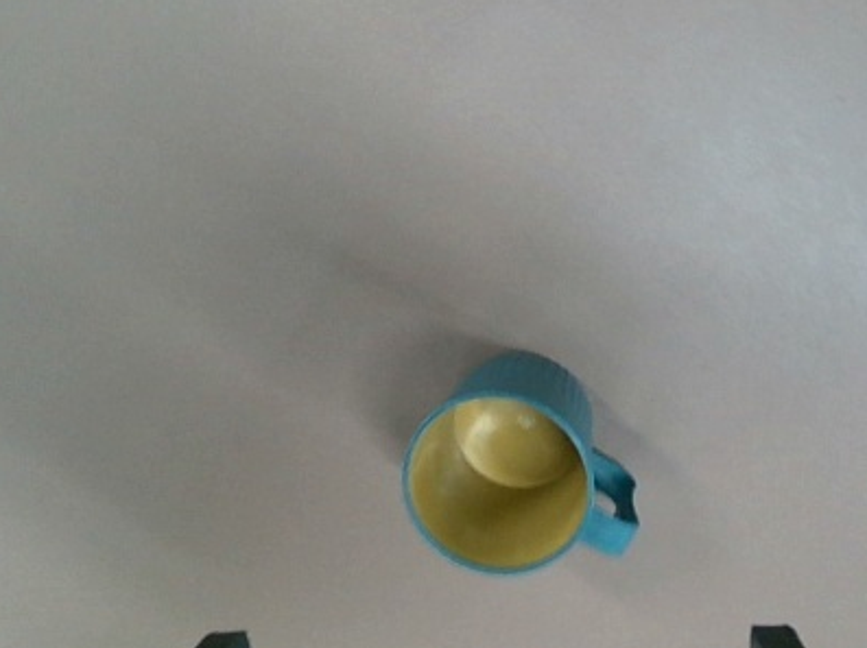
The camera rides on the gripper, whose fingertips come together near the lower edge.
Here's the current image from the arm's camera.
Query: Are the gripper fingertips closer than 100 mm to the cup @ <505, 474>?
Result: no
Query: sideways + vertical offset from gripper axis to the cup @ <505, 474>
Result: 13 mm to the left, then 42 mm down
